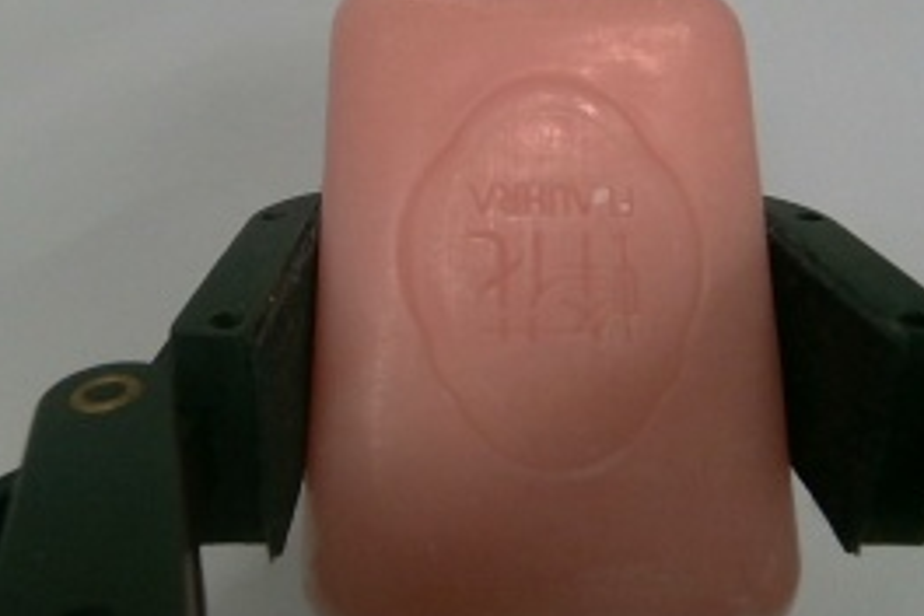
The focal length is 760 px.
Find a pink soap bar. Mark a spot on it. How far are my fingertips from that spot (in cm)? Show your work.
Where the fingertips would meet: at (516, 257), depth ≈ 11.4 cm
Pink soap bar: at (551, 477), depth ≈ 6.9 cm
Forward = object depth - fingertip depth = 6.9 - 11.4 = -4.5 cm
Right of the fingertips ≈ -0.1 cm
Down from the fingertips ≈ 1.7 cm
Total distance = √(forward² + right² + down²) = √((-4.5)² + (-0.1)² + 1.7²) = 4.8 cm
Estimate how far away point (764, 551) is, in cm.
7.0
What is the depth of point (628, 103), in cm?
7.8
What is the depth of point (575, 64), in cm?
7.8
